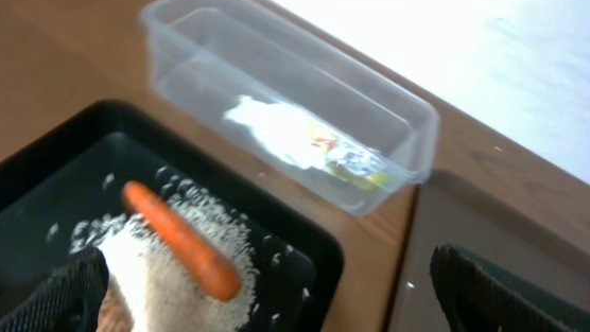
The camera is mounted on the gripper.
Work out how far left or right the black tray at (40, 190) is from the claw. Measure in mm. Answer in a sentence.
Relative to the jaws, the side-to-side position of the black tray at (40, 190) is 196 mm to the left.
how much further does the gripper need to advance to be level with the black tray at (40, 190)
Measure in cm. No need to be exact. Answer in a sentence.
Looking down the gripper's axis, the fingertips are behind the black tray at (40, 190) by 17 cm.
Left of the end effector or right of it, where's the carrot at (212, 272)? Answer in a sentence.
The carrot at (212, 272) lies to the gripper's left.
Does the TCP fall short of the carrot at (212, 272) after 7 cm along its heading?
Yes.
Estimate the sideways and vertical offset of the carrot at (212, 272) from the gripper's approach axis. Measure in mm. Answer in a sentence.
Aligning the claw with the carrot at (212, 272) in the gripper's own frame takes 44 mm to the left and 133 mm down.
